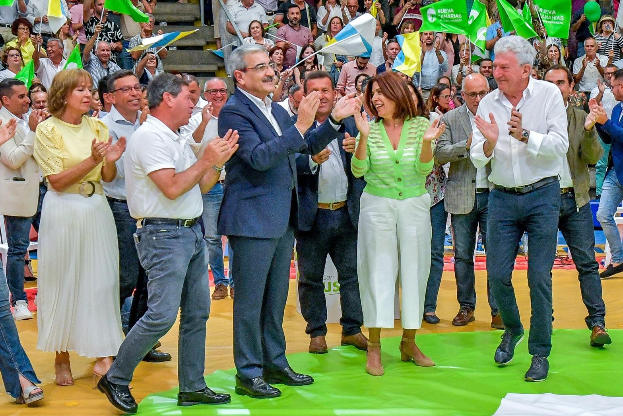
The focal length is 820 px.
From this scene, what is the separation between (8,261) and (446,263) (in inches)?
173

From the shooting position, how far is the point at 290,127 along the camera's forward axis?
4364 millimetres

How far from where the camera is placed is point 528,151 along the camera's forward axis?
4.65 meters

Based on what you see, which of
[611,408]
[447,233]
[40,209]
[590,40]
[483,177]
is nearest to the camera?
[611,408]

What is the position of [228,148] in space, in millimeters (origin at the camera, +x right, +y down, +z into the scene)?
(-418, -298, 4125)

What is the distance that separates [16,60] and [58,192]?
616cm

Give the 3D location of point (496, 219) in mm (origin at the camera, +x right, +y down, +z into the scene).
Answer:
(1096, 70, 4923)

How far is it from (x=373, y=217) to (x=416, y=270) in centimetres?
41

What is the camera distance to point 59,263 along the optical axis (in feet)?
15.4

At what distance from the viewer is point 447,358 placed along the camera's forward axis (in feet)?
17.2

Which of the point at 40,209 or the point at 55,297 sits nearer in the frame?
the point at 55,297

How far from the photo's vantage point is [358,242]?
506 cm

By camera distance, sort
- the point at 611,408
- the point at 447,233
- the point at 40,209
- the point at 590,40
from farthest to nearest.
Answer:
the point at 590,40, the point at 447,233, the point at 40,209, the point at 611,408

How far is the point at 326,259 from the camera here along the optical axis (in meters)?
5.84

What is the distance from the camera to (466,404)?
14.2 feet

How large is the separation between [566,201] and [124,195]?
2.82 m

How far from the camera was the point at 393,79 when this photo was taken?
499 centimetres

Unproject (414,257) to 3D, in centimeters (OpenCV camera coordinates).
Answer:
(61, 29, 494)

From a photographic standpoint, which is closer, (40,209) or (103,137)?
(103,137)

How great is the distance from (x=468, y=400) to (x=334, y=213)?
61.8 inches

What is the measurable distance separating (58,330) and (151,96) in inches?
59.2

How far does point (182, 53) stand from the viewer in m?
13.5

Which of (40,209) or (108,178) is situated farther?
(40,209)
